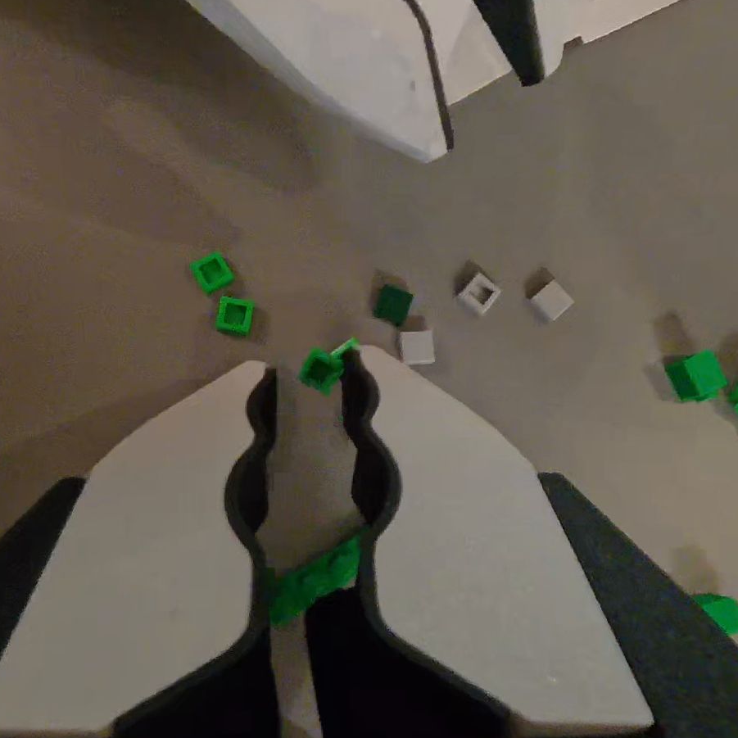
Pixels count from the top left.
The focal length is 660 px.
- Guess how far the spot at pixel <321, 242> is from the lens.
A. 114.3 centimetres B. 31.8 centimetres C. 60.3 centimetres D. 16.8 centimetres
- D
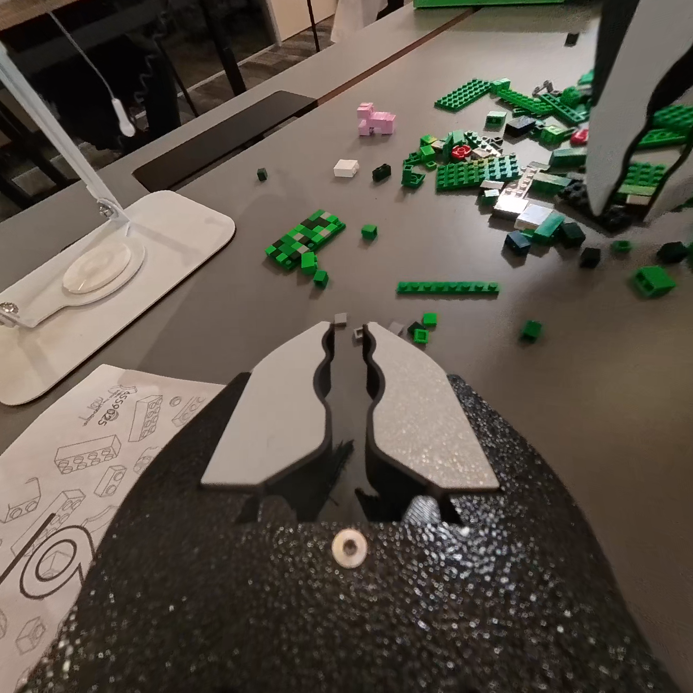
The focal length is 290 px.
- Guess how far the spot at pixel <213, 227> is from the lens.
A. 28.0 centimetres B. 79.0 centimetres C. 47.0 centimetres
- A
